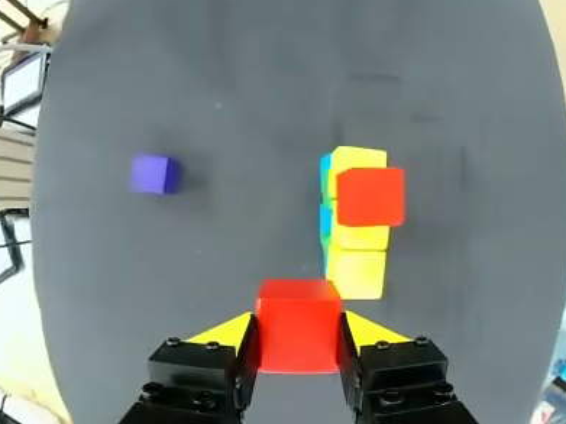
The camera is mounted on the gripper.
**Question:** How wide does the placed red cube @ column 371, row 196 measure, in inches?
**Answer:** 1.4 inches.

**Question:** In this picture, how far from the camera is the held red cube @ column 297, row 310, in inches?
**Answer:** 4.0 inches.

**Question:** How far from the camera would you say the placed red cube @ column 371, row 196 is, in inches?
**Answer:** 6.0 inches.

